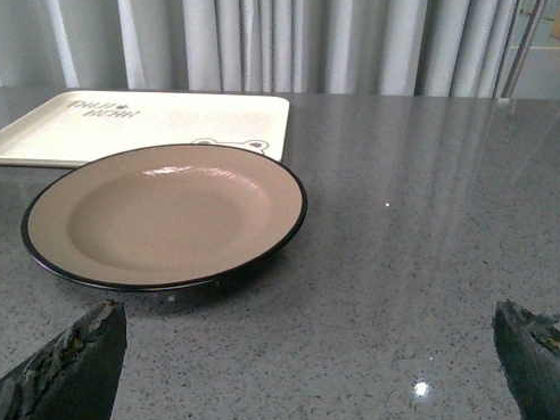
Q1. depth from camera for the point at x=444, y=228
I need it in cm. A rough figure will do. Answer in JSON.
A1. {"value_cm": 43}

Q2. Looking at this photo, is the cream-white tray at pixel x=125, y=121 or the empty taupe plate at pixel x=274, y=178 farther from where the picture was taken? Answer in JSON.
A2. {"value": "cream-white tray"}

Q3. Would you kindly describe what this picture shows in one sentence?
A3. An empty round plate with a dark rim sits on a speckled grey surface in front of a cream rectangular tray, with a pale curtain behind and dark gripper fingers at the lower edges.

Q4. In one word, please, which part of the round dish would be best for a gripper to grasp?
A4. Rim

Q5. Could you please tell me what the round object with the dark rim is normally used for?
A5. It is normally used for serving or holding food.

